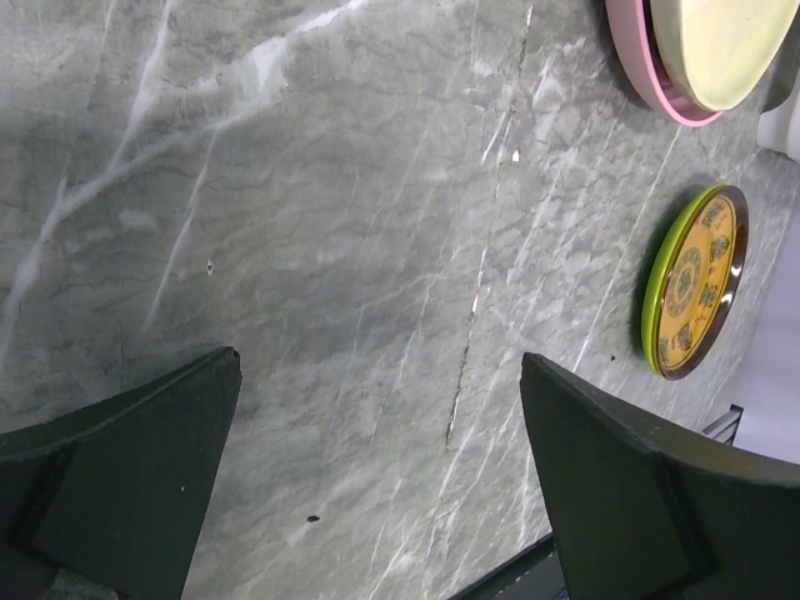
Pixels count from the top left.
Quick check: is the end effector to the right of the small yellow-patterned plate at x=695, y=274?
A: No
B: Yes
Answer: A
In a straight line, is the pink plate at x=640, y=59 more than 0.1 metres from where the gripper's fingertips are?
A: Yes
B: No
Answer: A
Benchmarked against the small yellow-patterned plate at x=695, y=274, is the pink plate at x=640, y=59 farther or closer from the viewer's standpoint?
A: closer
B: farther
Answer: A
Toward the small yellow-patterned plate at x=695, y=274 in the image: is the pink plate at x=640, y=59 moved up or down?
A: down
B: up
Answer: A
